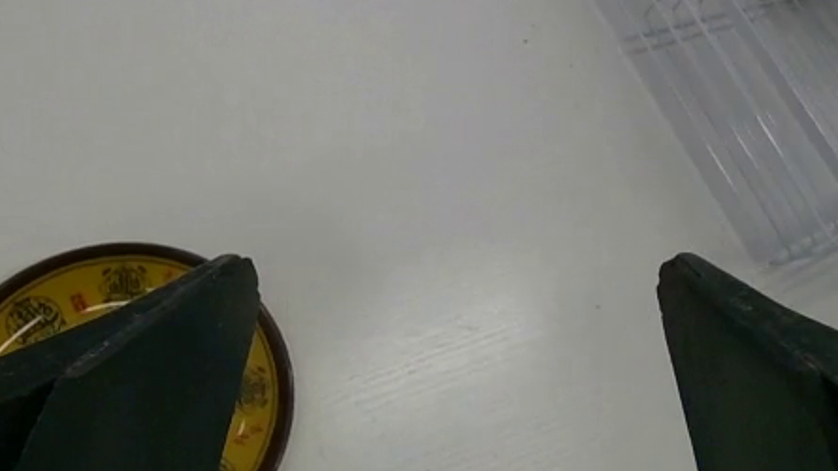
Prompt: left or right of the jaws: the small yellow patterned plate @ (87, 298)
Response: left

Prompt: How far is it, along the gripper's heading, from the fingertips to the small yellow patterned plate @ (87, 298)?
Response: 9.2 cm

